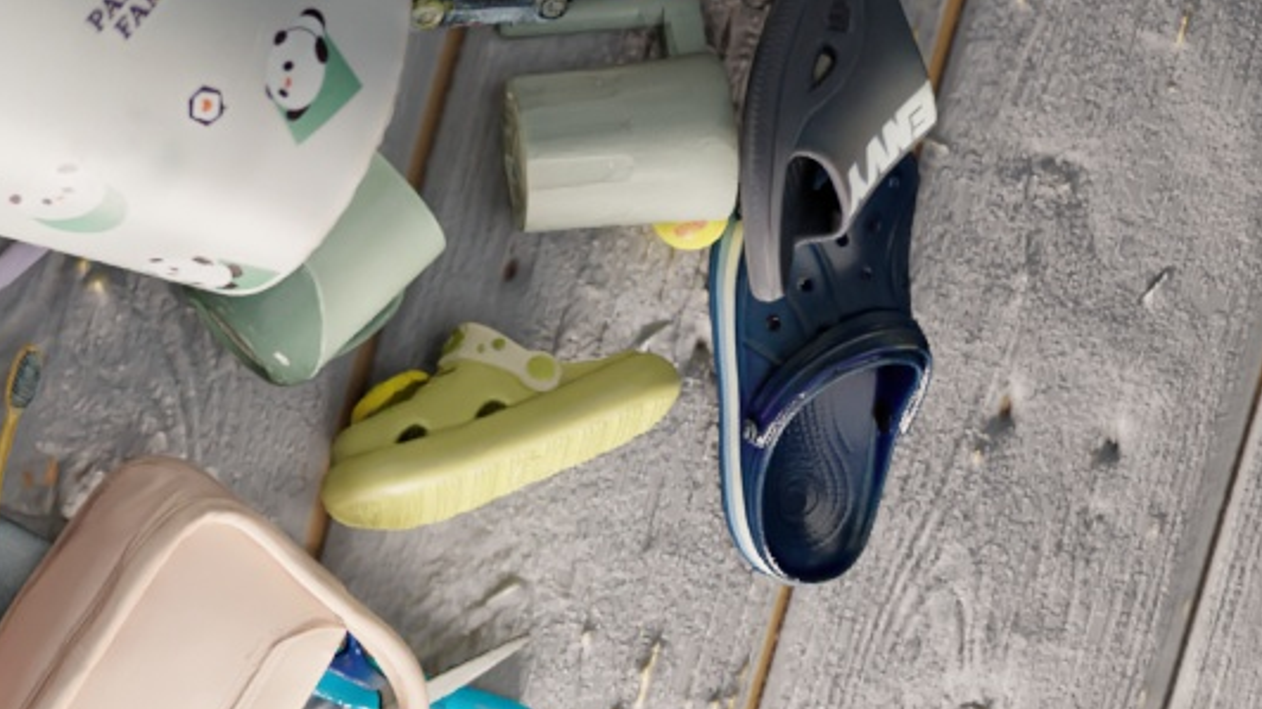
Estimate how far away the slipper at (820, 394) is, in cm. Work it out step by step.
Opposite edges: (916, 156), (759, 572)
True size parallel to the image plane ≈ 23.4 cm
Apparent size = √((916 - 759)² + (572 - 156)²) = 445 px
Focal length ≈ 2180 px
Depth = focal length × true size / apparent size = 2180 × 23.4 / 445 = 114.6 cm
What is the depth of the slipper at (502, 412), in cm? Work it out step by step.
Opposite edges: (324, 509), (671, 360)
True size parallel to the image plane ≈ 18.9 cm
Apparent size = √((671 - 324)² + (509 - 360)²) = 378 px
Depth = focal length × true size / apparent size = 2180 × 18.9 / 378 = 109.0 cm
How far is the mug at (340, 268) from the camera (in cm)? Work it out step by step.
Opposite edges: (229, 347), (429, 208)
True size parallel to the image plane ≈ 11.7 cm
Apparent size = √((429 - 229)² + (347 - 208)²) = 244 px
Depth = focal length × true size / apparent size = 2180 × 11.7 / 244 = 104.5 cm
